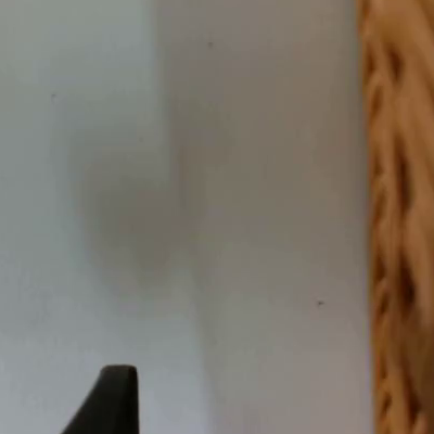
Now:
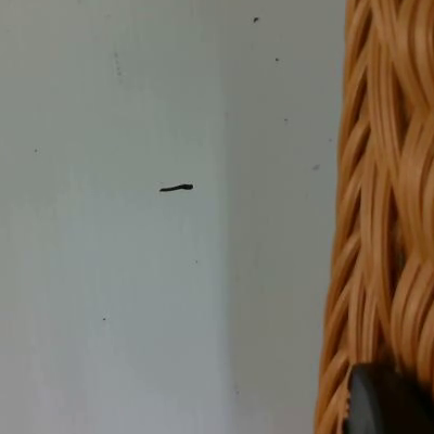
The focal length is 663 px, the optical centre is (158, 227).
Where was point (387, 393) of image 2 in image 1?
on the gripper
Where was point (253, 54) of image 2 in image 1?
out of view
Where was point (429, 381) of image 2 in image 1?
moved
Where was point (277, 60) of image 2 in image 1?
out of view
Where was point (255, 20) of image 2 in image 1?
out of view
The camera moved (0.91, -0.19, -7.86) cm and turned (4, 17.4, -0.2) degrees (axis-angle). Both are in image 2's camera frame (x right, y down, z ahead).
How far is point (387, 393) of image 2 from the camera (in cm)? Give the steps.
In image 1: it moves with the camera, so can't triangulate
Estimated depth ≈ 11.8 cm
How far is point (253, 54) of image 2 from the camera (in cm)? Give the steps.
In image 1: out of view, so can't triangulate
Estimated depth ≈ 24.5 cm
